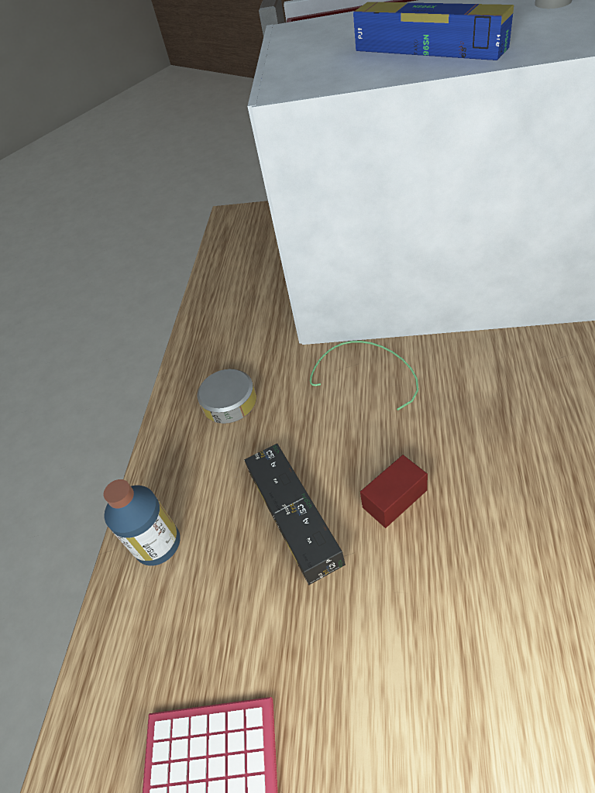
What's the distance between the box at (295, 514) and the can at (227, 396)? 22.9 cm
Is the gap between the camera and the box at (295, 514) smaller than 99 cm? Yes
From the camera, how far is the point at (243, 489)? 75.9 cm
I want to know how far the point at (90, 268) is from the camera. 260.6 cm
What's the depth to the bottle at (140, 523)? 64.0 cm
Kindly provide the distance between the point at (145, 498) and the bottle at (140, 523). 2.8 cm
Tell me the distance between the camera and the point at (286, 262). 79.6 cm
